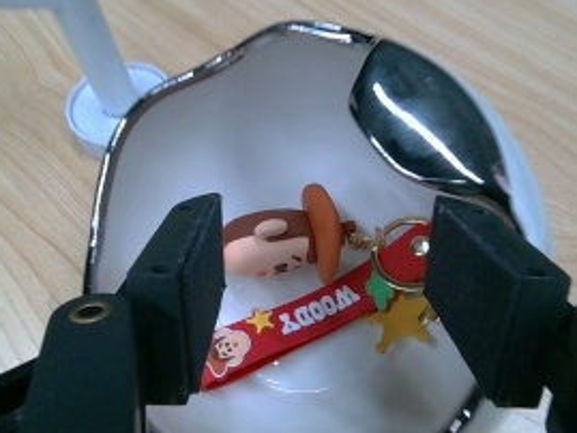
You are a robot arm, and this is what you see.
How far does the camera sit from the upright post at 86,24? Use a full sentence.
Looking through the camera, the upright post at 86,24 is about 0.197 metres away.
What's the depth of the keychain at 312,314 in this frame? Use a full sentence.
As far as I can tell, the keychain at 312,314 is 0.168 metres from the camera.
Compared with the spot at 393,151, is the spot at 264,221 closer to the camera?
Nope.
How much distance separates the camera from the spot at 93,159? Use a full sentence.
The spot at 93,159 has a depth from the camera of 0.250 metres.
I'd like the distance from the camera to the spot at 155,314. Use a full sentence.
The camera's distance to the spot at 155,314 comes out to 0.075 metres.
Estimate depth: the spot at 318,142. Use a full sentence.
Looking through the camera, the spot at 318,142 is about 0.168 metres away.
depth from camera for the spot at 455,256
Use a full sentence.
The spot at 455,256 has a depth from the camera of 0.090 metres.
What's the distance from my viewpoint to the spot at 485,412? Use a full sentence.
In camera coordinates, the spot at 485,412 has a depth of 0.078 metres.
